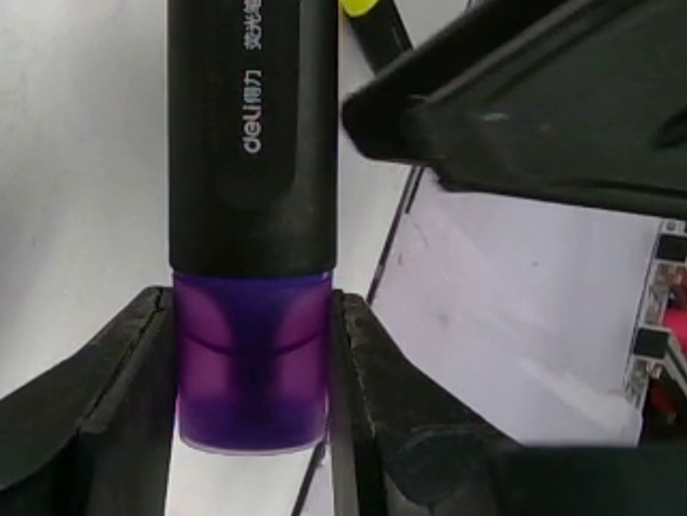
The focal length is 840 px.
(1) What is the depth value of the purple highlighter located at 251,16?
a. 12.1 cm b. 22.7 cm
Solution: a
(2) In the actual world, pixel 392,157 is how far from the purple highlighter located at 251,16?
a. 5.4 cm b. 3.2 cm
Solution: a
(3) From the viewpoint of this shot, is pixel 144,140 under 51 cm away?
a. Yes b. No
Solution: a
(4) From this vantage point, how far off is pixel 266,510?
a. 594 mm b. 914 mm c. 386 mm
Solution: c
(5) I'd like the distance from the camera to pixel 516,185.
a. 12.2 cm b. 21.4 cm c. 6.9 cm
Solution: a
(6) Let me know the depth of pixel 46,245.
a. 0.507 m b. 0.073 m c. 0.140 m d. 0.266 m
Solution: d
